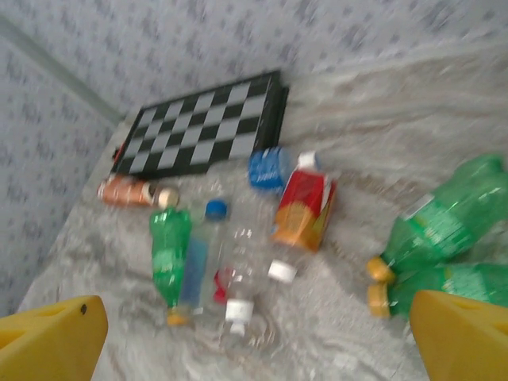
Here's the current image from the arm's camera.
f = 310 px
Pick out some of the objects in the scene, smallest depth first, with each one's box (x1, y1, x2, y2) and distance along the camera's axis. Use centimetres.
- green plastic bottle: [368, 264, 508, 318], 23.8 cm
- green plastic bottle: [367, 154, 508, 283], 27.4 cm
- red juice carton: [271, 152, 337, 252], 35.0 cm
- clear plastic bottle: [267, 244, 310, 284], 35.2 cm
- clear plastic bottle: [219, 225, 268, 336], 36.0 cm
- clear plastic bottle: [175, 198, 228, 323], 40.2 cm
- green plastic bottle: [150, 208, 192, 325], 43.8 cm
- clear plastic bottle: [206, 159, 248, 198], 44.3 cm
- orange bottle: [97, 174, 179, 209], 55.8 cm
- black white chessboard: [112, 71, 288, 179], 56.8 cm

